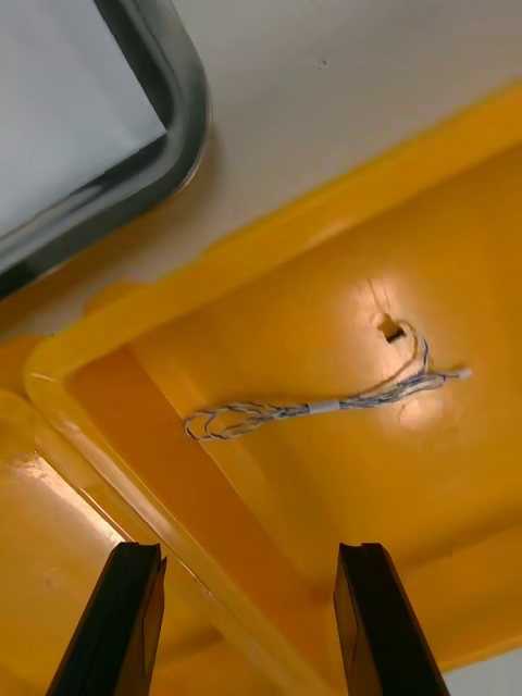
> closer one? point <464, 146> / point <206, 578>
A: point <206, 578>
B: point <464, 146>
B
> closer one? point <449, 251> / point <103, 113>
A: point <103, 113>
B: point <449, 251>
A
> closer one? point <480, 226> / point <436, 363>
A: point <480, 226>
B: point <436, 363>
A
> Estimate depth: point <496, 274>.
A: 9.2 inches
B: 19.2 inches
A
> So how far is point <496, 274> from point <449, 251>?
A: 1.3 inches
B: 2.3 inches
A
